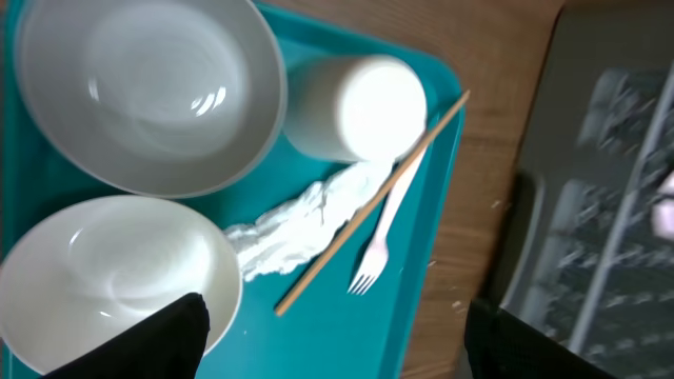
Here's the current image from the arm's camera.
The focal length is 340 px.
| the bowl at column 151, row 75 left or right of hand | Left |
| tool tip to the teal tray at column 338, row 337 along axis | 15 cm |
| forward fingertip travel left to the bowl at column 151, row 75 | 14 cm |
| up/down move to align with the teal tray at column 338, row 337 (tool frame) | Down by 19 cm |
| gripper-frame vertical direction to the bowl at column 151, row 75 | Up |
